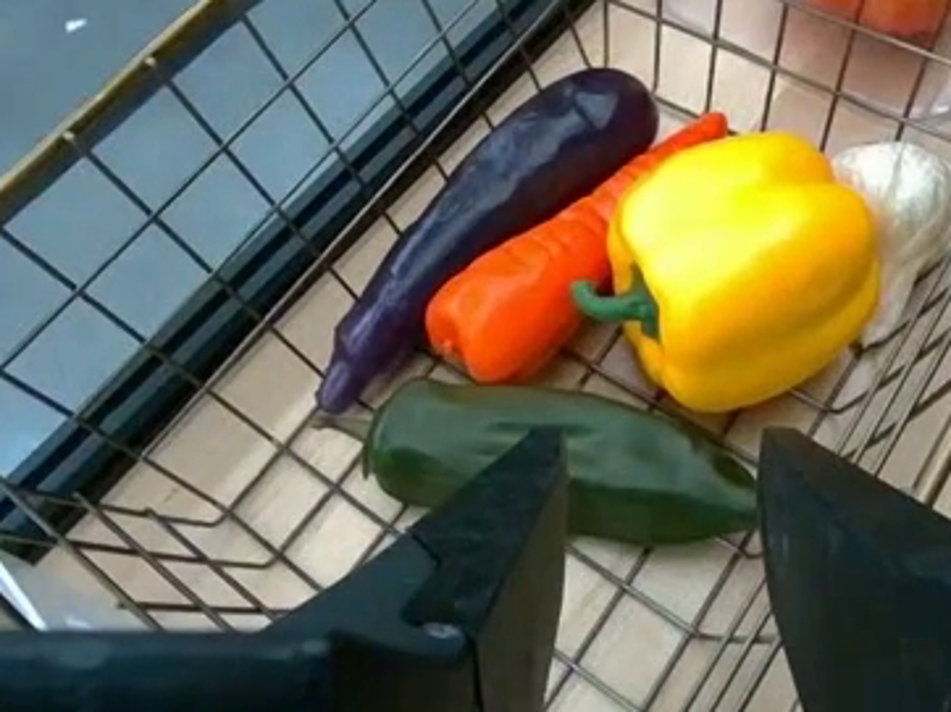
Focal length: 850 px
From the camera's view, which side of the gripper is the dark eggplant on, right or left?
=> left
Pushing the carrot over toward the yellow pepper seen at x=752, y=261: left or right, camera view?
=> right
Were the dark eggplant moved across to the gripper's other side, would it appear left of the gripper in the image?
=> no
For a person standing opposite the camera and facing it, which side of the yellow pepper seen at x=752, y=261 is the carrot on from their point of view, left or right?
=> right
